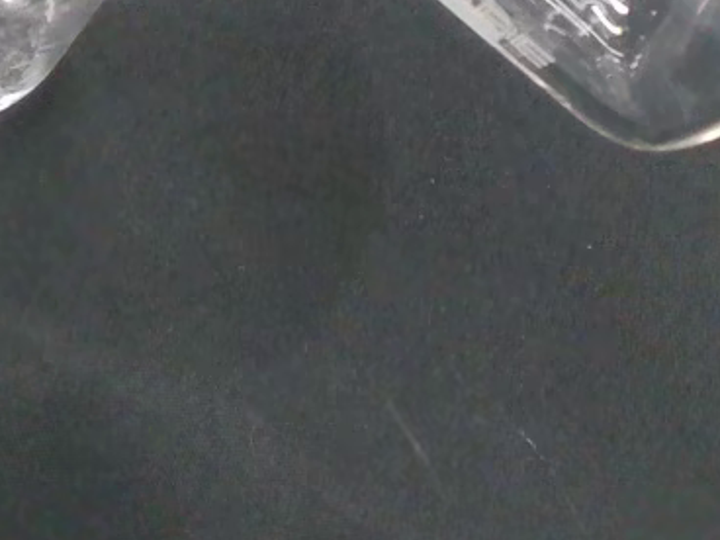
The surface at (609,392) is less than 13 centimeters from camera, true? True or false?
False.
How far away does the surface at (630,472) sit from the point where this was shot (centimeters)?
30.9 centimeters.
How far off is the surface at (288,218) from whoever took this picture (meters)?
0.276 meters.
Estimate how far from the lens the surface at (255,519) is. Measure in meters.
0.250 meters.
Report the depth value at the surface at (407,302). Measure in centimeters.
28.7 centimeters.
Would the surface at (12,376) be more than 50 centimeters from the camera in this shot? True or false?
False.
